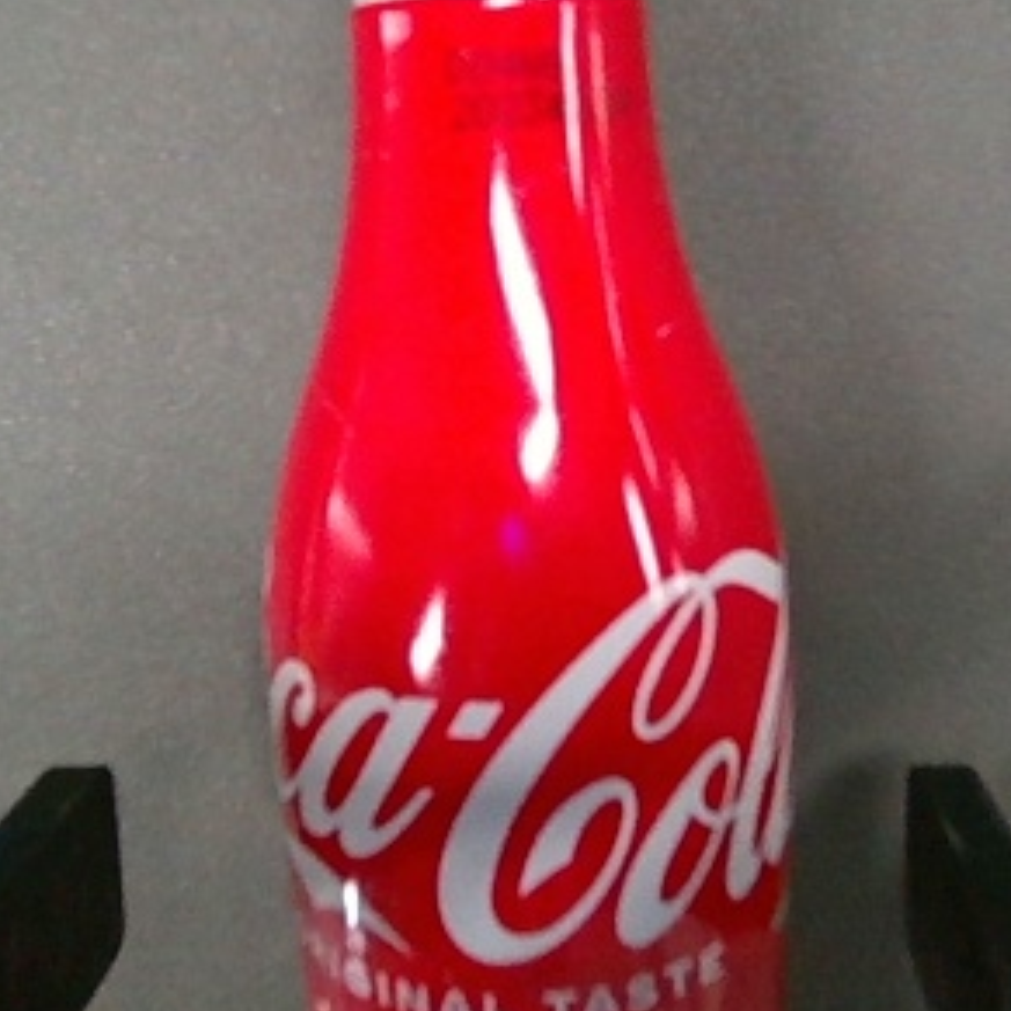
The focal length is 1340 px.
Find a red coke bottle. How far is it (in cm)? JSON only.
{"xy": [536, 540], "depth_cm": 10.7}
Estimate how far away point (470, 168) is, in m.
0.112
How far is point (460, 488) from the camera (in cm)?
10.9
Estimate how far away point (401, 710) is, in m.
0.108
